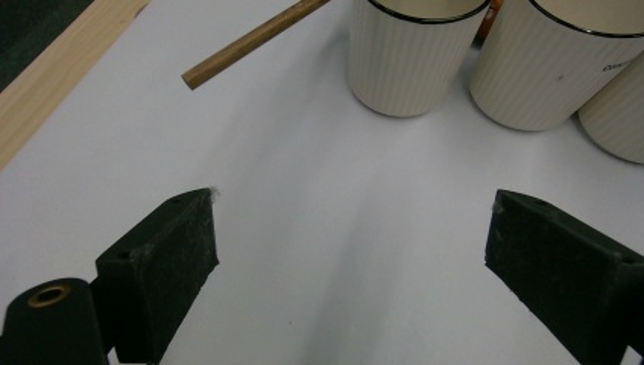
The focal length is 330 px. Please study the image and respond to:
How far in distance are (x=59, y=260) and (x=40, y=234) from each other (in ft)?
0.09

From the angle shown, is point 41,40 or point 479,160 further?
point 41,40

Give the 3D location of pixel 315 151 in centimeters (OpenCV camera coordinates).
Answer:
(-0.6, -2.5, 26.4)

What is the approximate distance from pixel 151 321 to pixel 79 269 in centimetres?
21.5

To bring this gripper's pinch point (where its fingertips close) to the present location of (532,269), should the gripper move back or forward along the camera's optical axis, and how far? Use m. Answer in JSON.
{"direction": "back", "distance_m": 0.034}

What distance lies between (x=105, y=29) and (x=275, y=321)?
366 mm

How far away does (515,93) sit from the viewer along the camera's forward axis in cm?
23.7

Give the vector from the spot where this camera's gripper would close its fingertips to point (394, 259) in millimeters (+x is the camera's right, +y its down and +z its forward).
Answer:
(40, 45, 112)

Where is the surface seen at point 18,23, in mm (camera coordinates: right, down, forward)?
(-1280, -671, 1388)

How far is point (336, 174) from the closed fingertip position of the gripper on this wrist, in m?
0.14

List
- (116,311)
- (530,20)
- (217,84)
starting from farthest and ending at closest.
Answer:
(217,84)
(530,20)
(116,311)

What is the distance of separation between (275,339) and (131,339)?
157mm

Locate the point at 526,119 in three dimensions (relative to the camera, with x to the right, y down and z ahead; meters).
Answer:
(0.156, -0.048, 0.250)

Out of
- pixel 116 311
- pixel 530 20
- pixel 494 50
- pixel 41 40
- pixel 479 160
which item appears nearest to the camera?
pixel 116 311

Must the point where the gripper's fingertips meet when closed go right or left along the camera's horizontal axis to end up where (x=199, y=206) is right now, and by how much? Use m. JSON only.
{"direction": "left", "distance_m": 0.040}

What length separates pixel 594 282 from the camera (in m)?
0.07

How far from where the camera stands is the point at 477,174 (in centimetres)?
25.2

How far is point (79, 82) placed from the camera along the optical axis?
30.2 centimetres

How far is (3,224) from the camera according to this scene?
244 millimetres

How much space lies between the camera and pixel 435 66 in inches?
8.66

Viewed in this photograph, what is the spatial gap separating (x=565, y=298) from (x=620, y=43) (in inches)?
7.40

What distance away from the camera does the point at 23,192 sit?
0.26 metres

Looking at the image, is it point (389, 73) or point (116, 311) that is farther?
point (389, 73)

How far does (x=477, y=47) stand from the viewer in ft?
1.00

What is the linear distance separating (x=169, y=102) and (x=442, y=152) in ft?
0.77

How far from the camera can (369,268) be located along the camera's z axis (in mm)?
223
